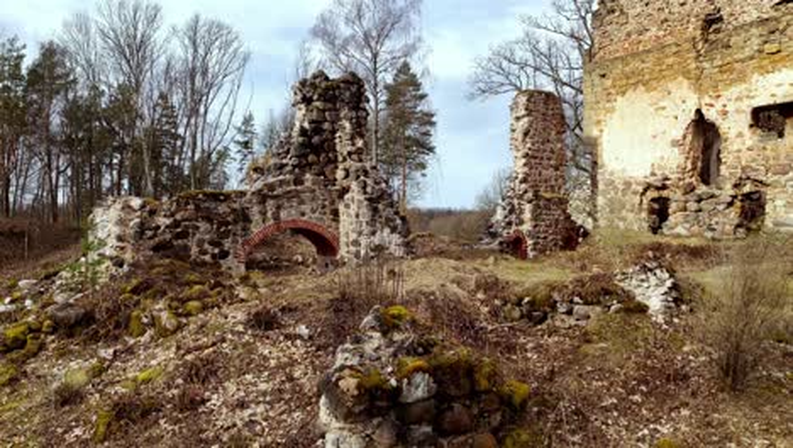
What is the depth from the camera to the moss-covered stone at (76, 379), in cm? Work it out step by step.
Edge pixels: (62, 381), (90, 378)
Physical size parallel to the image plane ≈ 31.2 cm
Size in pixels = √((90 - 62)² + (381 - 378)²) = 28 px
Focal length ≈ 590 px
Distance = focal length · physical size / size in pixels = 590 · 31.2 / 28 = 657.4 cm
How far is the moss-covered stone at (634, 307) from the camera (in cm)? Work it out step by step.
Edge pixels: (622, 307), (647, 307)
Physical size parallel to the image plane ≈ 29.0 cm
Size in pixels = 647 - 622 = 25 px
Distance = focal length · physical size / size in pixels = 590 · 29.0 / 25 = 684.4 cm
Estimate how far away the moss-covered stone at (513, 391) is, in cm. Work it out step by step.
Edge pixels: (505, 381), (525, 404)
Physical size parallel to the image plane ≈ 24.6 cm
Size in pixels = √((525 - 505)² + (404 - 381)²) = 30 px
Distance = focal length · physical size / size in pixels = 590 · 24.6 / 30 = 483.8 cm
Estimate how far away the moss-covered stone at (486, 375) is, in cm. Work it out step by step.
Edge pixels: (485, 358), (485, 391)
Physical size parallel to the image plane ≈ 25.6 cm
Size in pixels = 391 - 358 = 33 px
Distance = focal length · physical size / size in pixels = 590 · 25.6 / 33 = 457.7 cm
